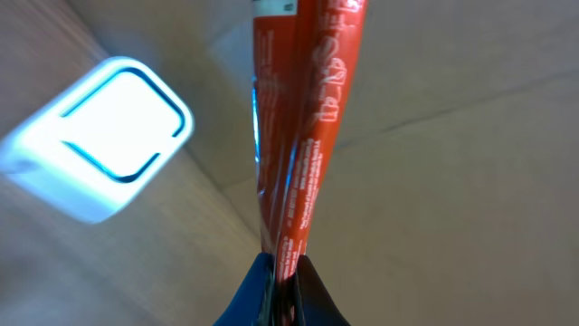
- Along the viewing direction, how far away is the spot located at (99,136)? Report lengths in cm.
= 24
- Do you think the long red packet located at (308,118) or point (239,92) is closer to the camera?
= long red packet located at (308,118)
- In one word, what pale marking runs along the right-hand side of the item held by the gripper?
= Lettering
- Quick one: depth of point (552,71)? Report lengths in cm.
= 19
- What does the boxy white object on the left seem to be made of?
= Smooth plastic
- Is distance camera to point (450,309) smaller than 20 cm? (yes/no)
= no
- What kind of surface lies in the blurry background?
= It is a plain brownish-grey surface with faint lines running across it.
